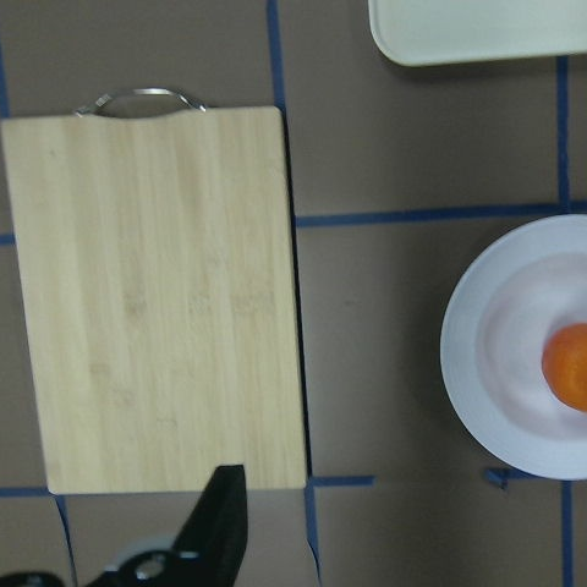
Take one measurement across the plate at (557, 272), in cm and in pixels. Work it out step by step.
Physical size ≈ 22.7 cm
Opposite edges: (573, 215), (573, 478)
Apparent size = 478 - 215 = 263 px
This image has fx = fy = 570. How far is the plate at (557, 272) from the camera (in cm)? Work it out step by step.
Distance = focal length × physical size / apparent size = 570 × 22.7 / 263 = 49.2 cm
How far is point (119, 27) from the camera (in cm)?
48.2
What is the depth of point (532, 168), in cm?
49.0
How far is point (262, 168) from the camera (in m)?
0.49
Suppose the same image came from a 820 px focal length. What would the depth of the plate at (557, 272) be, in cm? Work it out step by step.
Distance = focal length × physical size / apparent size = 820 × 22.7 / 263 = 70.8 cm
